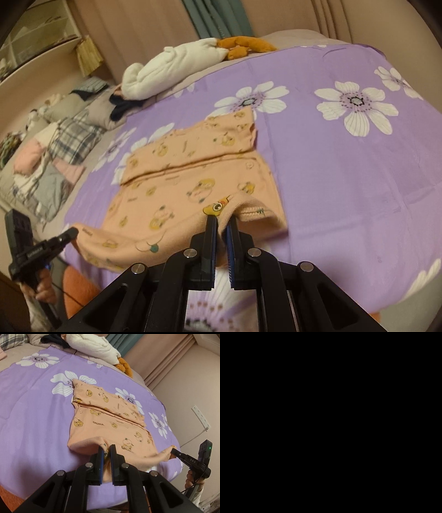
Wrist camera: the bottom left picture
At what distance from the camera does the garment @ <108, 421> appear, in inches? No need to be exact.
Approx. 11 in.
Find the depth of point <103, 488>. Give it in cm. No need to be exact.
Approx. 15 cm.
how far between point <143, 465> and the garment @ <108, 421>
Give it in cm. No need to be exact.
Approx. 16 cm.
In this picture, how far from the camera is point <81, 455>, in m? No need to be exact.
Approx. 0.16 m.
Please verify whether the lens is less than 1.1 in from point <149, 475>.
No.
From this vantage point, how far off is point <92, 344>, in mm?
Approx. 460 mm.
